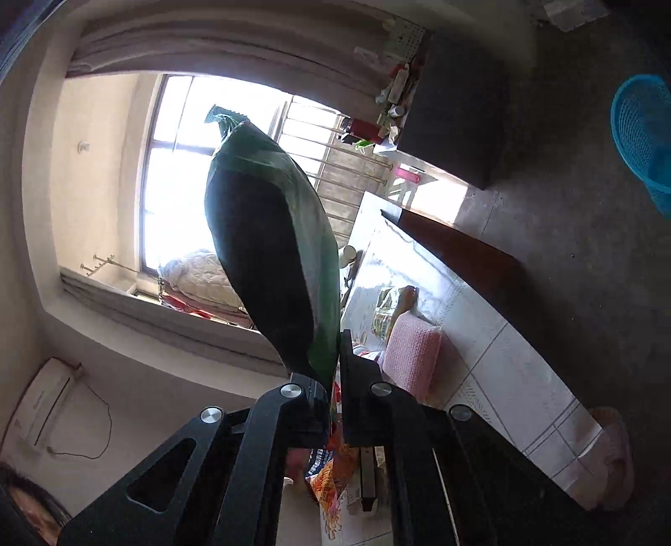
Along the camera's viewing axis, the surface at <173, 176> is 2.1 m out.
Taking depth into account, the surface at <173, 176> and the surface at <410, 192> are 2.2 m apart.
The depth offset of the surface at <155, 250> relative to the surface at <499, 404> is 2.3 m.
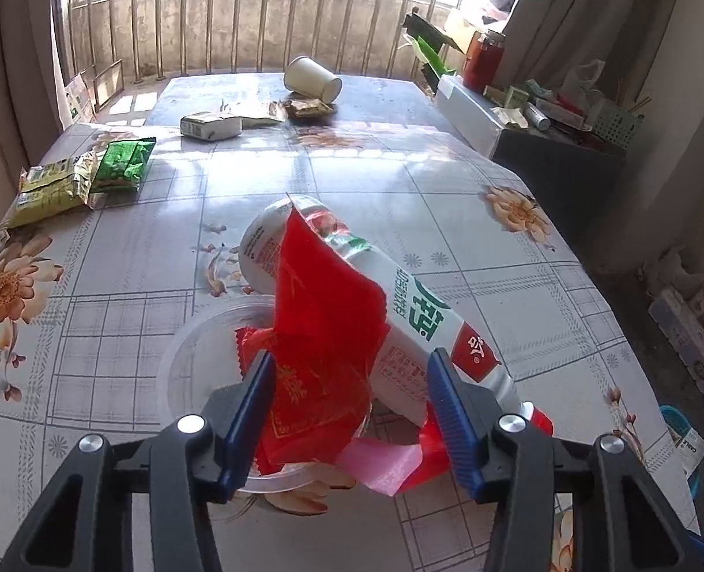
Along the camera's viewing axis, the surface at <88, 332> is 0.2 m out.
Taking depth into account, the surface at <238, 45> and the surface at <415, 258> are 1.9 m apart.
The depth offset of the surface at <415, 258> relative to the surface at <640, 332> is -0.6 m.
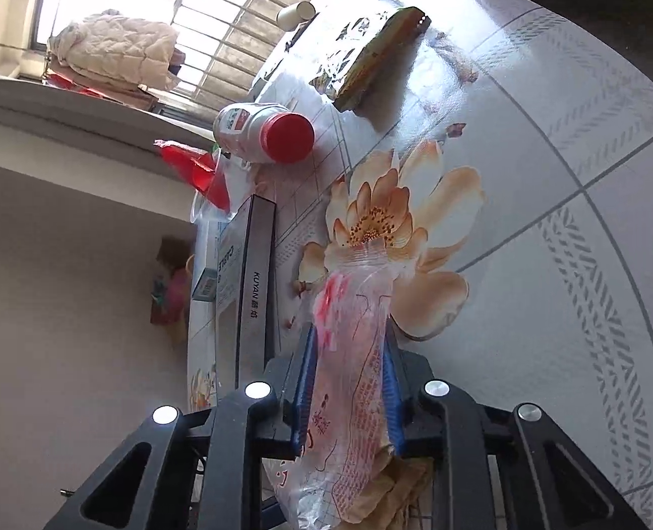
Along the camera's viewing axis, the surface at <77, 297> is 1.3 m out.
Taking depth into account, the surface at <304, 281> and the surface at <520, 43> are 0.2 m apart.
